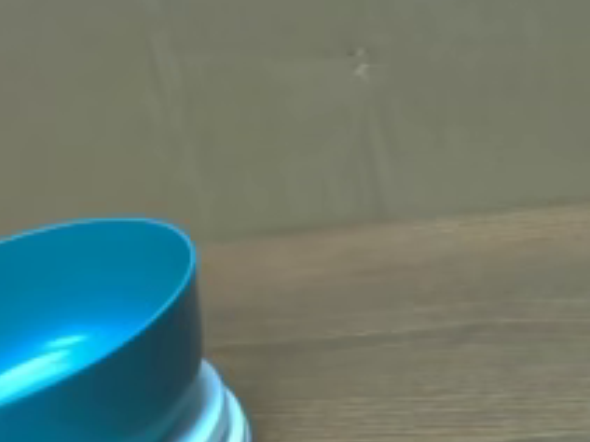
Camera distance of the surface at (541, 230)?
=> roughly 58.1 centimetres
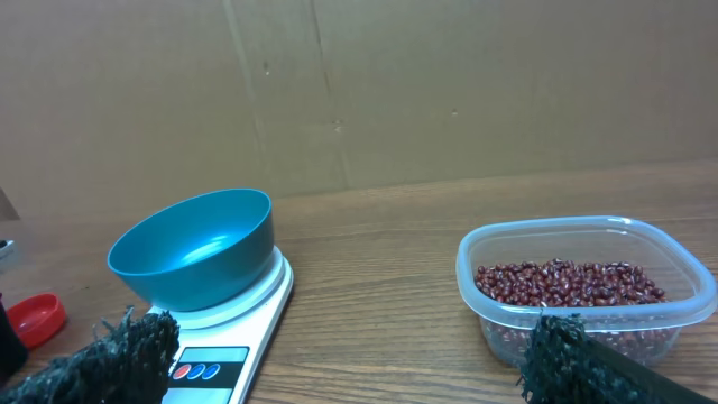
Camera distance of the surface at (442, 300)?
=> roughly 36.3 centimetres
